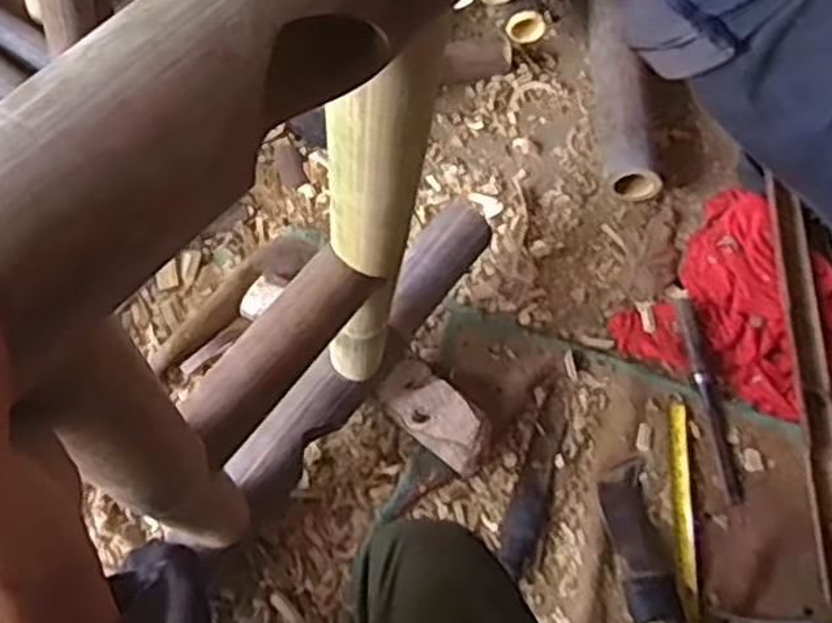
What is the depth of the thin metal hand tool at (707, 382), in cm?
97.9
